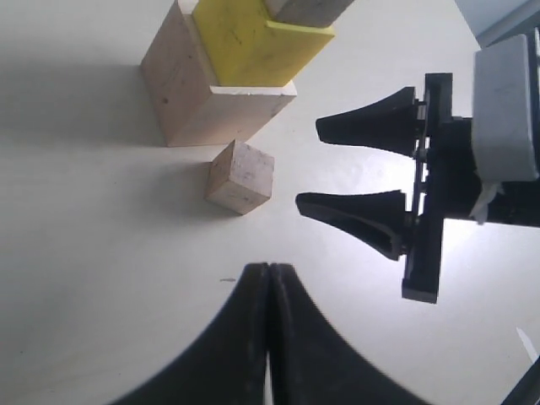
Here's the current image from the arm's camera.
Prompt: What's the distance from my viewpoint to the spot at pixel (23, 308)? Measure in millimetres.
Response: 235 millimeters

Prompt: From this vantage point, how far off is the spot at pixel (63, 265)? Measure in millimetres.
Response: 256 millimeters

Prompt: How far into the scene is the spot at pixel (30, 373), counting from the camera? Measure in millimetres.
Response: 226 millimeters

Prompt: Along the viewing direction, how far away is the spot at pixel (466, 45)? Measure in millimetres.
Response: 807 millimeters

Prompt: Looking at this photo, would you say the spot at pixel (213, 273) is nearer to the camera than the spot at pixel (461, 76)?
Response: yes

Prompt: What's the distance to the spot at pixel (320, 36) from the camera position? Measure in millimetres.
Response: 267 millimeters

